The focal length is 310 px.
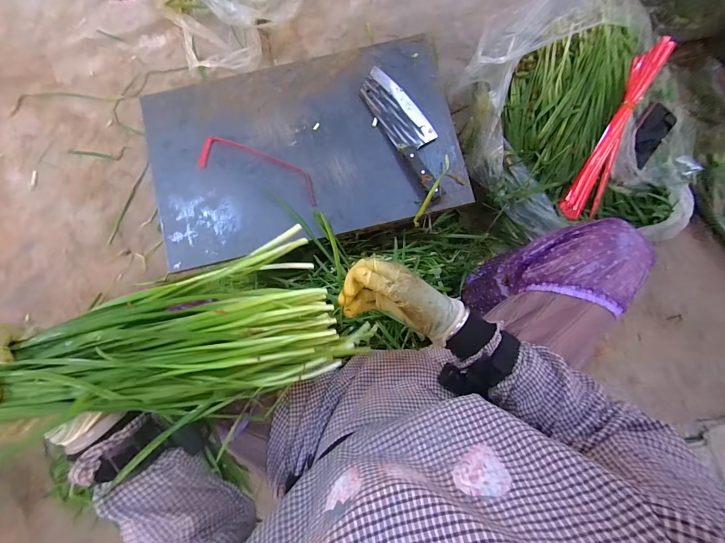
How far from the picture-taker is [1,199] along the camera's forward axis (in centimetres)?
90.1

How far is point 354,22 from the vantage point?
99.5 centimetres

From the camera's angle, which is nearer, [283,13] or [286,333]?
[286,333]

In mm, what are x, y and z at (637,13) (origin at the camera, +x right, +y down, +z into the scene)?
(530, -498, 600)

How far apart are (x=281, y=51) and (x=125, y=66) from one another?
47.7 centimetres

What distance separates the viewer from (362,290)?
1.423 ft

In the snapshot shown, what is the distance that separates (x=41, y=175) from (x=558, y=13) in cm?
136.4

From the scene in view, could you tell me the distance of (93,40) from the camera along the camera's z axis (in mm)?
970

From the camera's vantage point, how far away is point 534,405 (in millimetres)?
363

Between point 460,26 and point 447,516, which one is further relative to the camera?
point 460,26

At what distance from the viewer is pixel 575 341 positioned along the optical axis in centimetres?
44.3

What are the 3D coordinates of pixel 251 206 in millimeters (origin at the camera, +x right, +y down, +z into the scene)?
(-215, -125, 601)

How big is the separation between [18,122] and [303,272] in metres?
1.032

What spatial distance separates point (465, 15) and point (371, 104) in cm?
64.8

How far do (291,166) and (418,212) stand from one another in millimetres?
259

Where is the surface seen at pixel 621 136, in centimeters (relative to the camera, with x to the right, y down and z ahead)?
(54.3, -28.3, 65.2)

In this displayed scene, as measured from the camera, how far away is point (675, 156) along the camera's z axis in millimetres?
694

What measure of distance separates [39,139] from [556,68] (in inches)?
54.44

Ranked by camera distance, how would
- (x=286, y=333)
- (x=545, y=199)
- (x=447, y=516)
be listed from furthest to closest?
1. (x=545, y=199)
2. (x=286, y=333)
3. (x=447, y=516)

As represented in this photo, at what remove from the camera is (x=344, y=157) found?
61.0 cm

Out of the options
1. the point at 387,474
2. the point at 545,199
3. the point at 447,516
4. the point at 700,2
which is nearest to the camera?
the point at 447,516

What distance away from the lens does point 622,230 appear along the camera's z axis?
1.455 feet

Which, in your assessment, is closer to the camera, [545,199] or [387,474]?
[387,474]
